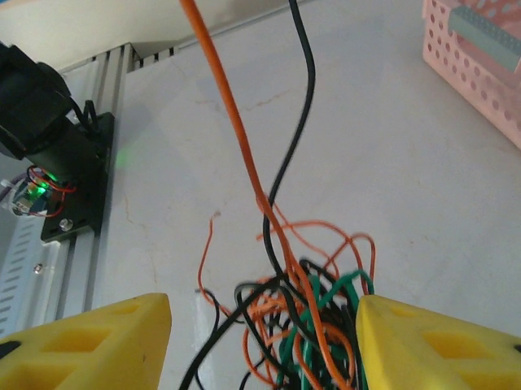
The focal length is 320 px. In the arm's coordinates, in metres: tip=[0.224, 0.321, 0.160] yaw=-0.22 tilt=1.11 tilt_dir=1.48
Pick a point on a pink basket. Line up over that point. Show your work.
Pink basket: at (470, 67)
Going straight down, the gripper lands at: (316, 373)
Error right in the image ≈ 0.158 m
Error up in the image ≈ 0.224 m
Image right, in the arm's axes = (cos(yaw), sin(yaw)) = (cos(-0.22), sin(-0.22)) = (0.976, -0.218)
Image up, in the arm's axes = (-sin(yaw), cos(yaw)) = (0.218, 0.976)
Move = error right · image right + error up · image up = 0.158 · (0.976, -0.218) + 0.224 · (0.218, 0.976) = (0.203, 0.184) m
Goal = tip + move = (0.224, 0.321) + (0.203, 0.184) = (0.427, 0.505) m
Length of the move = √(0.203² + 0.184²) = 0.274 m
Lined up to begin with (within 0.02 m)? 0.274 ≥ 0.02, so no
